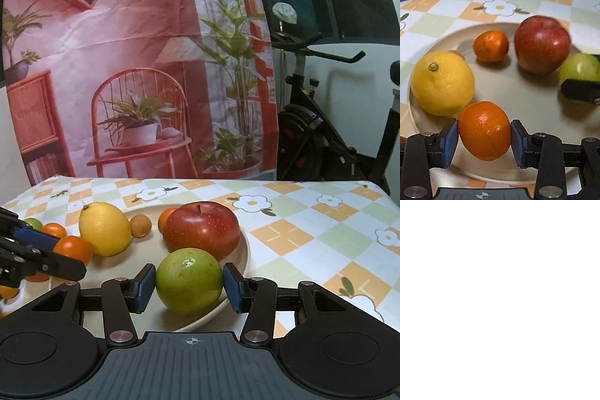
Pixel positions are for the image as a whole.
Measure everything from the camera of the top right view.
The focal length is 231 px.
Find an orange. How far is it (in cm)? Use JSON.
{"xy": [484, 130], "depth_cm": 13.9}
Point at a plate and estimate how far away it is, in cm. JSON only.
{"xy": [518, 96], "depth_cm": 23.2}
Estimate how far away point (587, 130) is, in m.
0.196
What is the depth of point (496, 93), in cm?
23.3
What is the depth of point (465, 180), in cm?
17.4
